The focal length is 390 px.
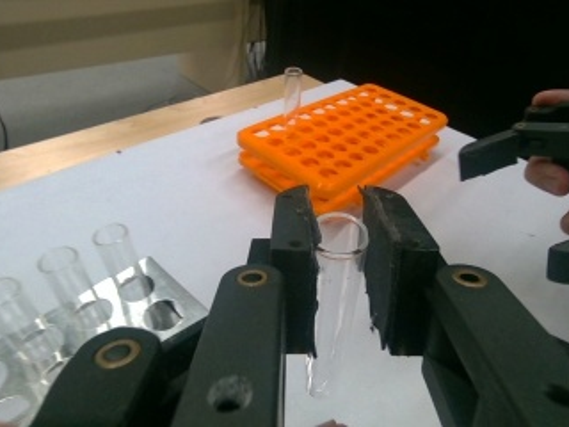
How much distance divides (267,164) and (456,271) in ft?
0.996

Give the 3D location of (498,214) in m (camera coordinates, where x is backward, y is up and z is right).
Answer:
(-0.403, -0.001, 0.228)

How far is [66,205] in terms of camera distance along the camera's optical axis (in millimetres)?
351

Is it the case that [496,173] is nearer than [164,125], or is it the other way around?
[496,173]

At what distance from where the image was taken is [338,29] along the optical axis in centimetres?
133.5

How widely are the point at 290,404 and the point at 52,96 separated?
2.162m

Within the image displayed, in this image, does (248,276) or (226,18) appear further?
(226,18)

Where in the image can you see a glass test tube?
(335, 294)

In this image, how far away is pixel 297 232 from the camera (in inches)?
3.49

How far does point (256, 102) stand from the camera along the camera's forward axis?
0.598 m

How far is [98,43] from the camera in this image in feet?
4.699

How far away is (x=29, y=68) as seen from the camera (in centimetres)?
132.9

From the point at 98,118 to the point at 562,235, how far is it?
1.875 m

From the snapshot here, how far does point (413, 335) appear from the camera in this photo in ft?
0.279

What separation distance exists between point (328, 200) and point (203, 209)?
4.60 inches

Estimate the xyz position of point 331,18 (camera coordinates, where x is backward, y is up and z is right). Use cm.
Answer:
(-133.2, 67.7, 16.5)

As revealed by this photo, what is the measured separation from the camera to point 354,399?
24.0cm

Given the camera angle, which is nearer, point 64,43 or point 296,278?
point 296,278
